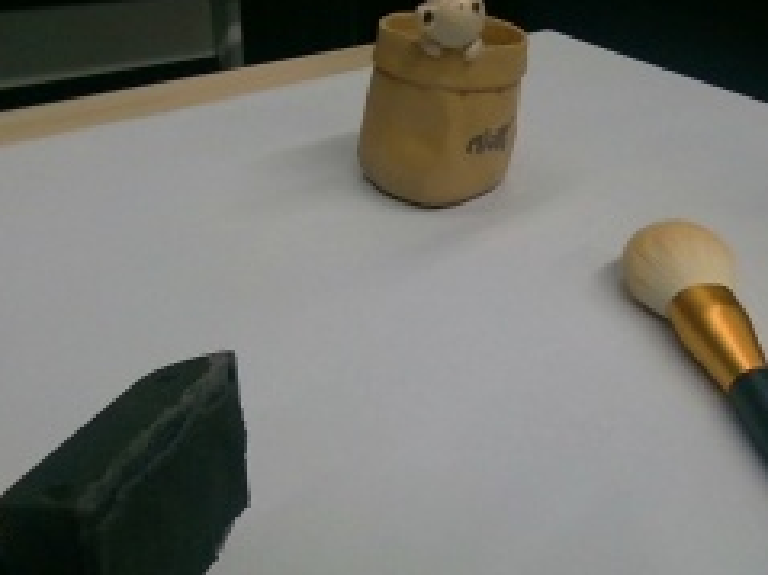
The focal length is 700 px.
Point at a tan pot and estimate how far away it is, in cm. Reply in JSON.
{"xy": [438, 126], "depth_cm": 32.8}
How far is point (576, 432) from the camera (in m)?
0.24
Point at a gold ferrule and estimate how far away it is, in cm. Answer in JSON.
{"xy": [708, 316], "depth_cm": 27.0}
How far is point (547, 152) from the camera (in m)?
0.43
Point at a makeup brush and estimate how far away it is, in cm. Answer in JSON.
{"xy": [679, 258], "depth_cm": 28.8}
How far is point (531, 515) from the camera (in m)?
0.21
